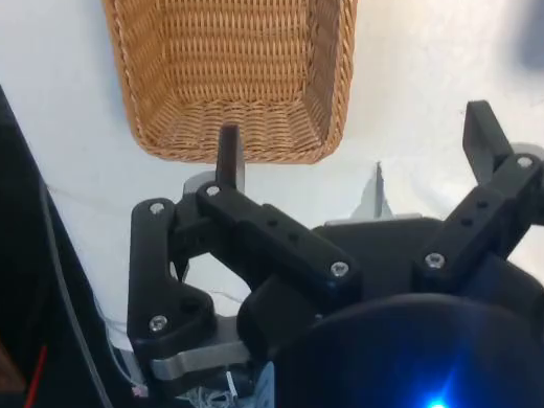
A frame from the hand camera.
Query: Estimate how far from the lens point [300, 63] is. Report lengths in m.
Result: approximately 0.596 metres
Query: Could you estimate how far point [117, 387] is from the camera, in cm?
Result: approximately 112.8 centimetres
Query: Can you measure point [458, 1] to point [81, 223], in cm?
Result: approximately 49.3 centimetres
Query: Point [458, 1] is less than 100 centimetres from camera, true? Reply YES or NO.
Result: YES
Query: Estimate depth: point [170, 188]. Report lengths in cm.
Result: approximately 73.3 centimetres
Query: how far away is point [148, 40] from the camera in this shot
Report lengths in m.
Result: approximately 0.559 metres
